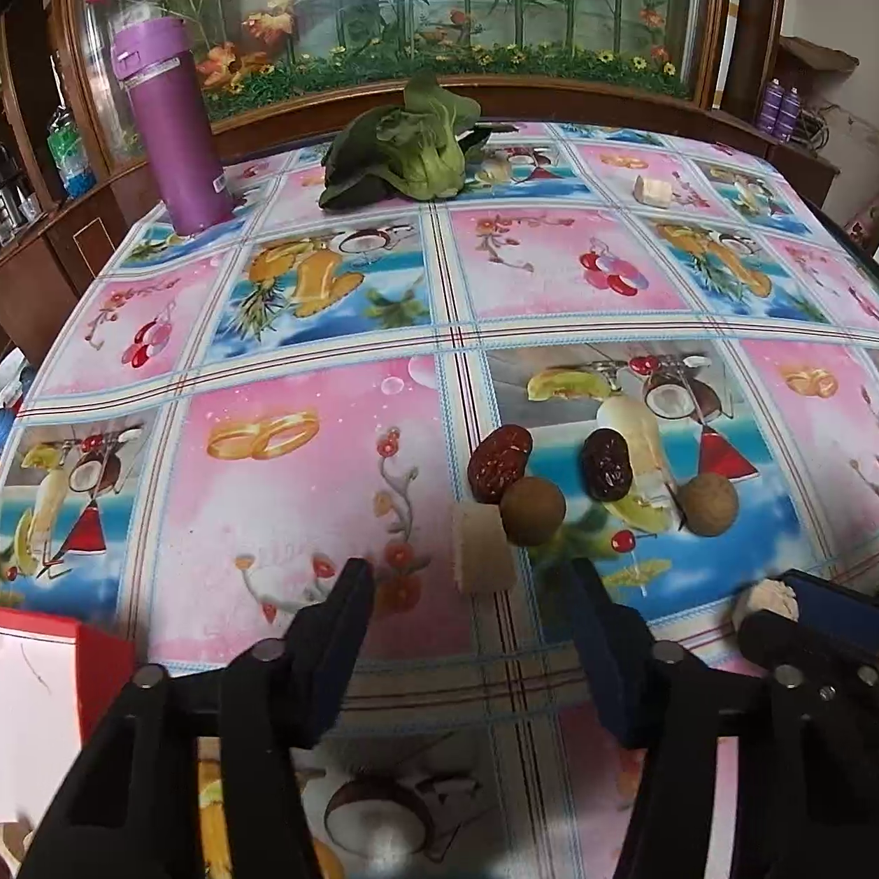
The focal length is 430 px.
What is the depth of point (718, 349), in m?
0.194
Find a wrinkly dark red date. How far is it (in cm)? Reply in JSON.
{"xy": [496, 465], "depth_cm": 14.3}
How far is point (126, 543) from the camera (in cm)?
13.9
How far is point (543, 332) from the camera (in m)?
0.197
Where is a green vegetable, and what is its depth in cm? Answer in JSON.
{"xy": [410, 149], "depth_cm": 23.3}
